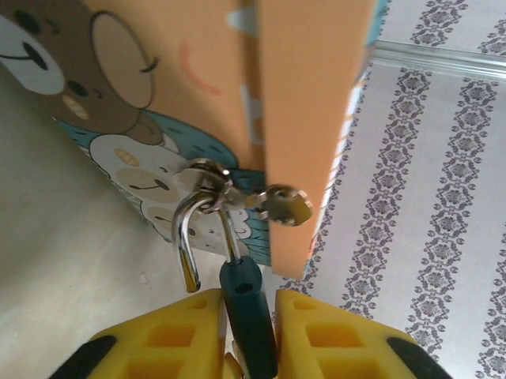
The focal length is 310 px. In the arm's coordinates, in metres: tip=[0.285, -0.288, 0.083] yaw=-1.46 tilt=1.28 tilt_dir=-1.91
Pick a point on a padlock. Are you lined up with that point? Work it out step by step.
Padlock: pixel (245, 298)
Where the gripper would land if lowered vertically: (63, 241)
Offset right in the picture ≈ -0.004 m
Offset up in the picture ≈ 0.019 m (measured in the arm's xy plane; from this camera angle, the point appears below the landing spot)
Picture right, in the arm's axes = (cos(yaw), sin(yaw)) = (cos(-1.46), sin(-1.46)) = (0.111, -0.994)
Picture up, in the arm's axes = (-sin(yaw), cos(yaw)) = (0.994, 0.111)
Move = offset right × picture right + offset up × picture up = -0.004 × (0.111, -0.994) + 0.019 × (0.994, 0.111) = (0.018, 0.006) m
New position = tip + move = (0.285, -0.288) + (0.018, 0.006) = (0.303, -0.282) m
Distance to move = √(0.018² + 0.006²) = 0.019 m
Lined up (within 0.02 m)? 0.019 < 0.02, so yes
